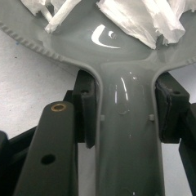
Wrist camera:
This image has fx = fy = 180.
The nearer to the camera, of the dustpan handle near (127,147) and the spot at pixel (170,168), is the dustpan handle near (127,147).
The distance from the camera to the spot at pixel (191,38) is ten centimetres.
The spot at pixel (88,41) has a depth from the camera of ten centimetres.
